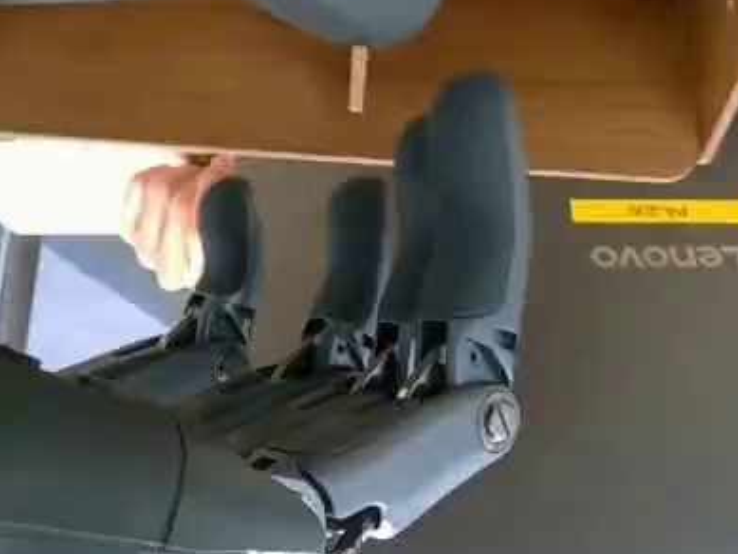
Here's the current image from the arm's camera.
is the spot at column 596, row 33 behind the spot at column 663, row 425 depth-wise
Write 1 for yes and 0 for no. 0
is the spot at column 535, row 71 behind the spot at column 539, row 342 depth-wise
Write 1 for yes and 0 for no. 0
How far is the spot at column 95, row 109 from me, looking through this camera in centimeters? Depth: 22.0 centimeters.
Depth reading at the spot at column 714, row 50 in centimeters? 21.8 centimeters, roughly.
